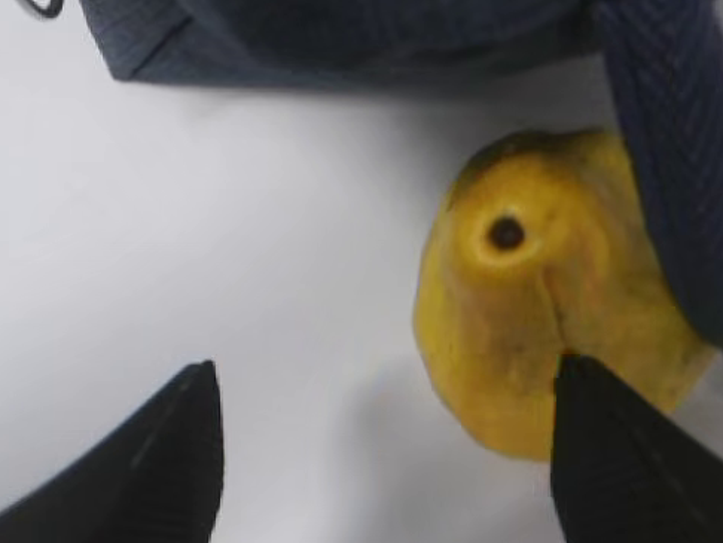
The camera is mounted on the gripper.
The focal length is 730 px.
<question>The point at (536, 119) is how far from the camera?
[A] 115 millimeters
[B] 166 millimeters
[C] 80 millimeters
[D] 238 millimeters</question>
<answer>[D]</answer>
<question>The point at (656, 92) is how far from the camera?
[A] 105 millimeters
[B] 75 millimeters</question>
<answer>[A]</answer>
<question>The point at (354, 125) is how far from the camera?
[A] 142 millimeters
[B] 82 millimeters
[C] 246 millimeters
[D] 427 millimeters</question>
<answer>[C]</answer>
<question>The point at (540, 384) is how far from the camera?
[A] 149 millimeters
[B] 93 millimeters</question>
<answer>[A]</answer>
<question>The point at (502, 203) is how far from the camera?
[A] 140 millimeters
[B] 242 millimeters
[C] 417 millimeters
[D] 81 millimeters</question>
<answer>[A]</answer>
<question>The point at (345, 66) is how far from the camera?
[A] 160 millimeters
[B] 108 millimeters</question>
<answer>[B]</answer>
